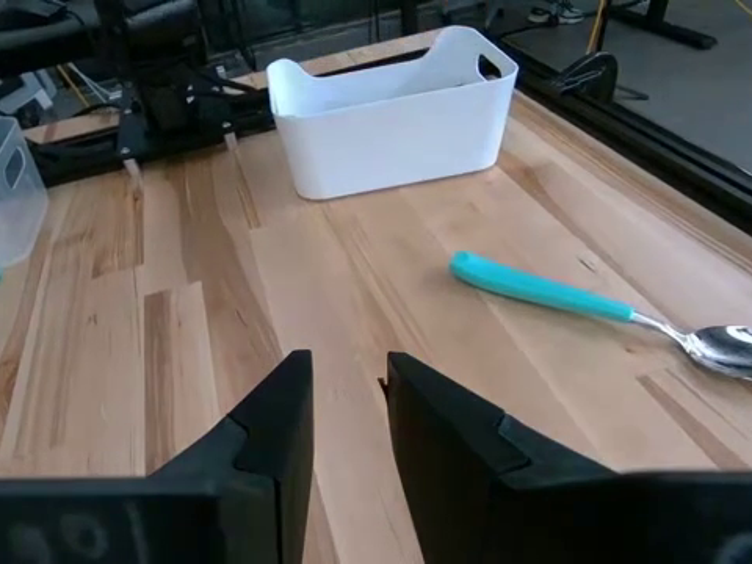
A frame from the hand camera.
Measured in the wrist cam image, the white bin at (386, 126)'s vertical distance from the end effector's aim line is 1 inch up.
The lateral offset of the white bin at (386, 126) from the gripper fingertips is 2 inches right.
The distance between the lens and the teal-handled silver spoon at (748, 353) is 10 inches.
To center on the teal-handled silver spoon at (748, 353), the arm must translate right.
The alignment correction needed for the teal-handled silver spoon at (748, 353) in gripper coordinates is 8 inches right and 3 inches down.
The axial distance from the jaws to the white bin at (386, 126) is 12 inches.
